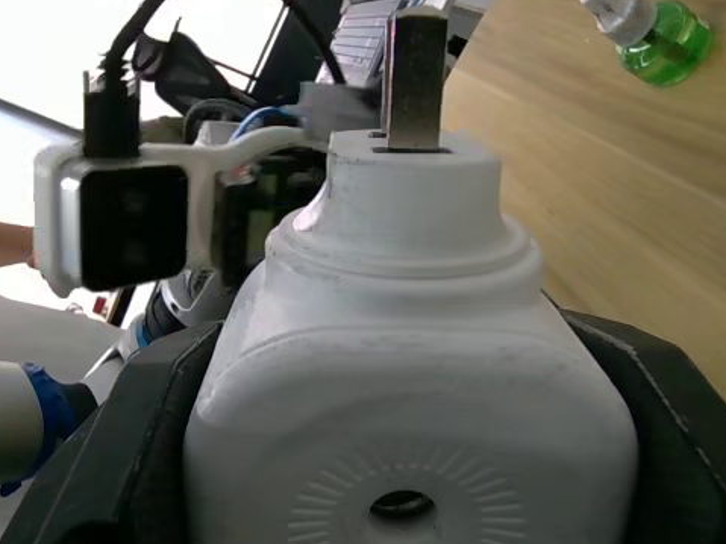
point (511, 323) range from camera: 0.07 m
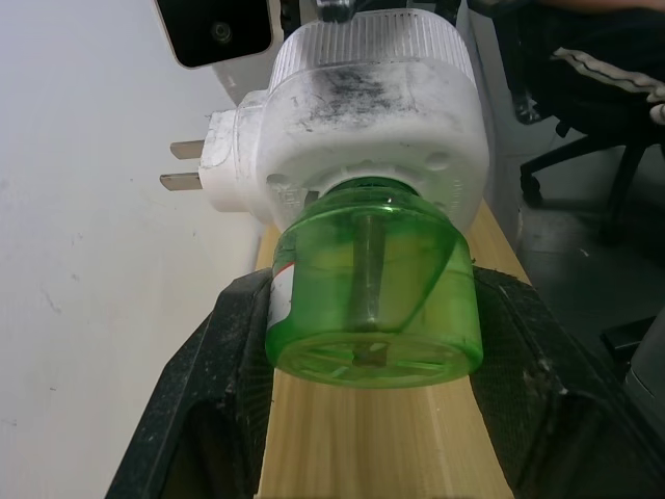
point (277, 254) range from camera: 0.08 m
